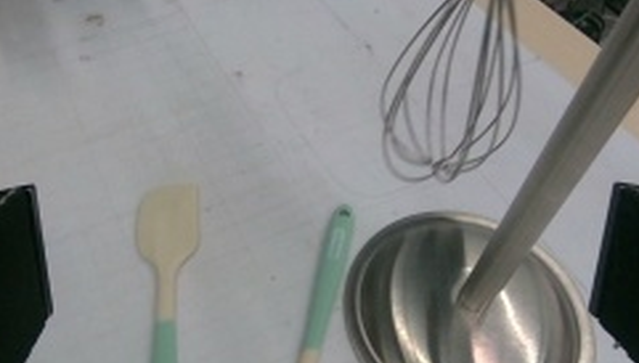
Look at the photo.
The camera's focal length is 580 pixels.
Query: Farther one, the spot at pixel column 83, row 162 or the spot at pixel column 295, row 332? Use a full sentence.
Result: Checking the spot at pixel column 83, row 162 against the spot at pixel column 295, row 332, the farther from the camera turns out to be the spot at pixel column 83, row 162.
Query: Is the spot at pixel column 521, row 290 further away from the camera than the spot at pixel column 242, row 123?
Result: No
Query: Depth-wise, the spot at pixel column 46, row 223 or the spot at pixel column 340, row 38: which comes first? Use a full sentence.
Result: Between the spot at pixel column 46, row 223 and the spot at pixel column 340, row 38, the one closer to the camera is the spot at pixel column 46, row 223.
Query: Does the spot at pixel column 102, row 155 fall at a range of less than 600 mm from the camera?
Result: Yes
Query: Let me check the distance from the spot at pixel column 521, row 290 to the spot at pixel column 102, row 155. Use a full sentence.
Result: A string stretched from the spot at pixel column 521, row 290 to the spot at pixel column 102, row 155 would measure 302 mm.
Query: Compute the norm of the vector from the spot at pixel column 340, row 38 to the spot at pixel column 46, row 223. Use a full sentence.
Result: The Euclidean distance from the spot at pixel column 340, row 38 to the spot at pixel column 46, row 223 measures 296 mm.
